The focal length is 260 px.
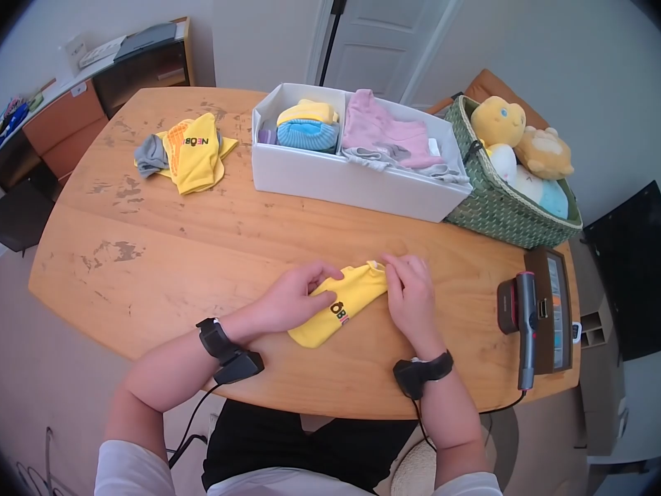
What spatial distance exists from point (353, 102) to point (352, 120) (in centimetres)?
7.6

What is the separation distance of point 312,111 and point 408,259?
11.50 inches

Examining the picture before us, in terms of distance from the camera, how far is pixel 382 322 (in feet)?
1.28

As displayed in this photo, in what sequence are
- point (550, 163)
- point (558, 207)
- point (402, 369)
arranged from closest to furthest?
point (402, 369), point (550, 163), point (558, 207)

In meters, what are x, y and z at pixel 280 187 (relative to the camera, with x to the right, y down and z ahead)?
(-0.089, -0.108, 0.445)

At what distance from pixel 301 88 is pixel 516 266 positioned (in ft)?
2.15

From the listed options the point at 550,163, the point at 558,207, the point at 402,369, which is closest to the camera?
the point at 402,369

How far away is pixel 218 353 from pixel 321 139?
326mm

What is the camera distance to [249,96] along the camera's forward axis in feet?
1.89

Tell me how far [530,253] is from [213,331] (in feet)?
2.39

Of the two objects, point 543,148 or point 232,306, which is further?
point 543,148

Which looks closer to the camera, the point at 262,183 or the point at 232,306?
the point at 232,306

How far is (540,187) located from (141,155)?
91.2 centimetres

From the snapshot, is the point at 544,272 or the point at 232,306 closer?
the point at 232,306

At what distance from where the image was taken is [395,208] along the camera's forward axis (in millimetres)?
474

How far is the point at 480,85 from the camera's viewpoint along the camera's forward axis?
3.723 ft

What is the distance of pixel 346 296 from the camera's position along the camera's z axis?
0.38 meters

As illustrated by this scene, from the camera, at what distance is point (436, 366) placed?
327mm

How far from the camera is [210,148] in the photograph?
16.77 inches

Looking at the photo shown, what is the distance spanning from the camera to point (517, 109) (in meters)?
0.42

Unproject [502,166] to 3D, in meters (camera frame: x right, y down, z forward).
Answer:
(0.370, -0.177, 0.439)

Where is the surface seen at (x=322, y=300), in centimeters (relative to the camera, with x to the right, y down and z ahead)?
(-1.1, 7.1, 34.3)

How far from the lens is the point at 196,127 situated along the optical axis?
43.0 cm
